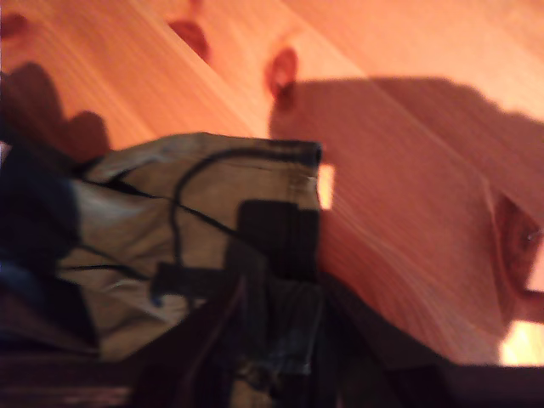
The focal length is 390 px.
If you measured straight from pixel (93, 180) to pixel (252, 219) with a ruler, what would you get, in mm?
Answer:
~94 millimeters
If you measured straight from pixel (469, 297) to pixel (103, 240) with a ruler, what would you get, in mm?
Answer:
~183 millimeters
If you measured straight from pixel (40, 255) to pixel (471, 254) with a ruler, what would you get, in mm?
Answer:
~219 millimeters
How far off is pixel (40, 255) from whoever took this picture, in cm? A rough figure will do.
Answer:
~22 centimeters
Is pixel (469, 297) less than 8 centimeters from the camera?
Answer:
nope
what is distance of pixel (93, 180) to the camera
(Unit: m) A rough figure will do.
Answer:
~0.21 meters
